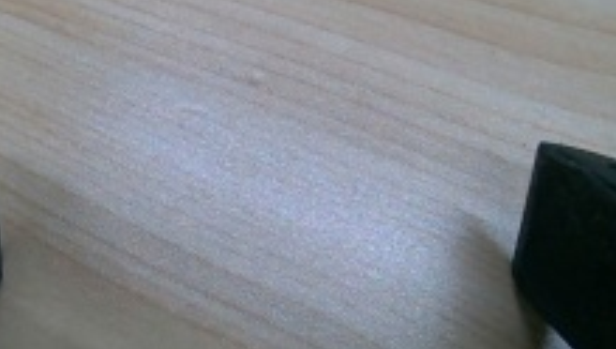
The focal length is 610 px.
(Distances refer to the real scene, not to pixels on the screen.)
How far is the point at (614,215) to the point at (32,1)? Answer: 11 centimetres
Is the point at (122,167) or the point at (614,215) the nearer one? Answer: Looks like the point at (614,215).
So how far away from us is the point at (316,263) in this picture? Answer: 10 centimetres, roughly.
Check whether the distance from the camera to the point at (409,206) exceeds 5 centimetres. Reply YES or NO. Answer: YES
